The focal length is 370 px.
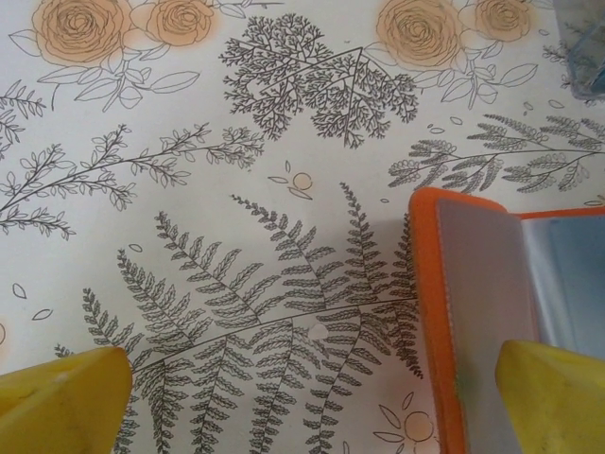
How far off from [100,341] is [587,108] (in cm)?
22.3

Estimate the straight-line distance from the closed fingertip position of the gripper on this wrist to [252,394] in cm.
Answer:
4.8

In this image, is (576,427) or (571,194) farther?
(571,194)

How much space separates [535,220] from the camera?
142 millimetres

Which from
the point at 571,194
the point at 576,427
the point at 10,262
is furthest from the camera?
the point at 571,194

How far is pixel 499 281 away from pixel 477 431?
0.043 metres

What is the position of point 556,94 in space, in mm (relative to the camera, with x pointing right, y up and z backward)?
(113, 60, -164)

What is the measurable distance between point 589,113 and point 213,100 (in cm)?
16.5

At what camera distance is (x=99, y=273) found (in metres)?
0.135

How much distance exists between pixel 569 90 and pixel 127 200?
0.196 meters

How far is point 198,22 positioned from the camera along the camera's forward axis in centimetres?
15.9

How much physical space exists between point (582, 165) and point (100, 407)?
194 millimetres

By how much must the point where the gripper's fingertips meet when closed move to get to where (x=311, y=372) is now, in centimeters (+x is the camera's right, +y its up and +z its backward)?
(0.0, -1.8, -3.9)

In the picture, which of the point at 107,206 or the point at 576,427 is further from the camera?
the point at 107,206

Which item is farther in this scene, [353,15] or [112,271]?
[353,15]

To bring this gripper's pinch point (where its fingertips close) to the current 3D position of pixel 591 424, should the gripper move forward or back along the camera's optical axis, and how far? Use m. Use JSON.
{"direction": "back", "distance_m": 0.030}

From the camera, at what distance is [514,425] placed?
8.7 centimetres

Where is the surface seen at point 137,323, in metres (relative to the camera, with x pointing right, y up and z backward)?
(-0.061, -0.035, -0.132)

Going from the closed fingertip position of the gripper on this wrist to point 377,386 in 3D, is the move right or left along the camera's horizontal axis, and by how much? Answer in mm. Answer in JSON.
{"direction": "right", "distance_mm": 24}

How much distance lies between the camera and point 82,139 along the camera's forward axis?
145 mm

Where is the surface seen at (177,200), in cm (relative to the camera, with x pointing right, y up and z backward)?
(-5.0, 1.1, -14.2)

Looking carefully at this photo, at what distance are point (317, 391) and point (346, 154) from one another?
0.300 feet

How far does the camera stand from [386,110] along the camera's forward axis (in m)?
0.156

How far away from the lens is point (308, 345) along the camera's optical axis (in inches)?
5.28

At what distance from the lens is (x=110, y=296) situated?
0.133 meters

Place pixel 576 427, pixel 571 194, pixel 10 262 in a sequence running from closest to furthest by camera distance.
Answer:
pixel 576 427 → pixel 10 262 → pixel 571 194

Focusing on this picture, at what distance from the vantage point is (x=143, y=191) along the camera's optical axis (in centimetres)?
14.2
